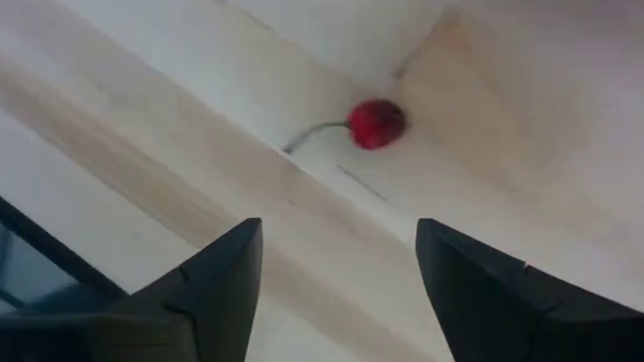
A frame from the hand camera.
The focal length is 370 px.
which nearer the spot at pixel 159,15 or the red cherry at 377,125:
the red cherry at 377,125
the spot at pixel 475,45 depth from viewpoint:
0.136 m
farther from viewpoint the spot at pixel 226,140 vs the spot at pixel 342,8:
the spot at pixel 226,140
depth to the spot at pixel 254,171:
0.180 m
